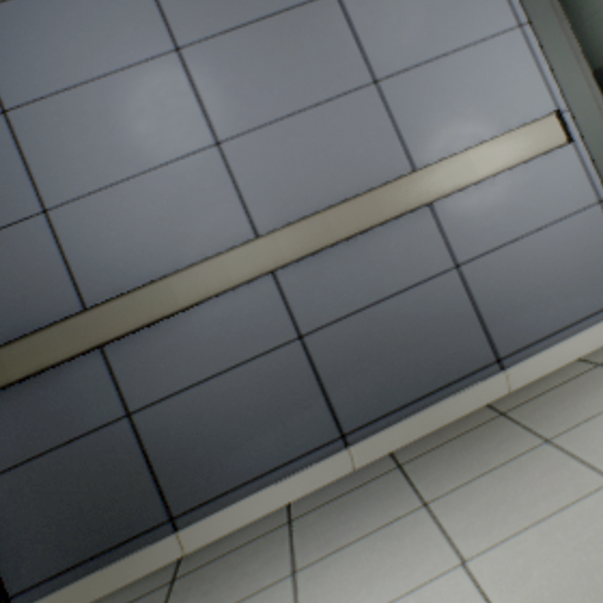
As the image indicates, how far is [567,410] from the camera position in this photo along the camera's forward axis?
108 inches

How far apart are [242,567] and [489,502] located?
1.01m

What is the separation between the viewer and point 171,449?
325 centimetres

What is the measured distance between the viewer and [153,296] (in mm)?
3163

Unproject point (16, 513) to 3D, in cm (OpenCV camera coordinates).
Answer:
(-118, 86, 324)

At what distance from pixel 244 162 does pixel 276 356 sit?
0.91 metres

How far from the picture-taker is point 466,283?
3.28 meters

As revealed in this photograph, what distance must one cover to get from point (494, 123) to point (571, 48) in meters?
0.57

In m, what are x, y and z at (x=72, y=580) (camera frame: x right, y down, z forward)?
(-0.94, 1.14, 3.26)

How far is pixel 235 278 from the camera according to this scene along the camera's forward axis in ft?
10.4

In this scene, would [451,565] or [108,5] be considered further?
[108,5]

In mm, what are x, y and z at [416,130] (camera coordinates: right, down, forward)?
(566, -842, 3236)

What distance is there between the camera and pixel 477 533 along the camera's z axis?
7.10 ft

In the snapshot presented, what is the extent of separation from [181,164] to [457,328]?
1505 mm

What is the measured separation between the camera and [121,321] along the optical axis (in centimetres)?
316

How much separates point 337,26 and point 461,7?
0.65 metres

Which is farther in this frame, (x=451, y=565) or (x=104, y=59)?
(x=104, y=59)

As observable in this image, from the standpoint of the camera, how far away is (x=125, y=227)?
3204 mm

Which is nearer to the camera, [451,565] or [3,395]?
[451,565]

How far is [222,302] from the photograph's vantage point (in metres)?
3.24

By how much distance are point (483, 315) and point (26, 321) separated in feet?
6.77
